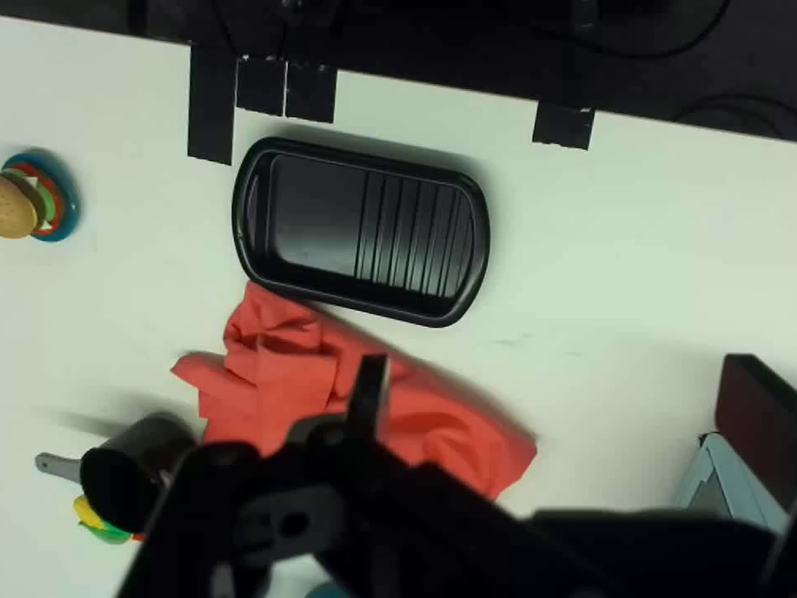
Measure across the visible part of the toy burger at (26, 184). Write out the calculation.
Real span ≈ 9.2 cm
Endpoints: (21, 237), (29, 154)
Span in the image = √((29 - 21)² + (237 - 154)²) = 83 px
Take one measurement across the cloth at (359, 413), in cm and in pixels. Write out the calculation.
Real span ≈ 37.9 cm
Endpoints: (206, 353), (521, 477)
Span in the image = √((521 - 206)² + (477 - 353)²) = 339 px
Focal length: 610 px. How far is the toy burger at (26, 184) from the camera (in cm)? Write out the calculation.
Depth = focal length · real span / span in the image = 610 · 9.2 / 83 = 67.6 cm
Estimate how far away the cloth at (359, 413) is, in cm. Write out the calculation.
Depth = focal length · real span / span in the image = 610 · 37.9 / 339 = 68.2 cm
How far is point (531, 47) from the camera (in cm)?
127.8
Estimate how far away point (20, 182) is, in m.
0.637
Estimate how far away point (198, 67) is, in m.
0.595
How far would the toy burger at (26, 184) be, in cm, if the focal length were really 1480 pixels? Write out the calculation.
Depth = focal length · real span / span in the image = 1480 · 9.2 / 83 = 164.0 cm
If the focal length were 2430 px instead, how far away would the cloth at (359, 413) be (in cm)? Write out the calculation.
Depth = focal length · real span / span in the image = 2430 · 37.9 / 339 = 271.7 cm
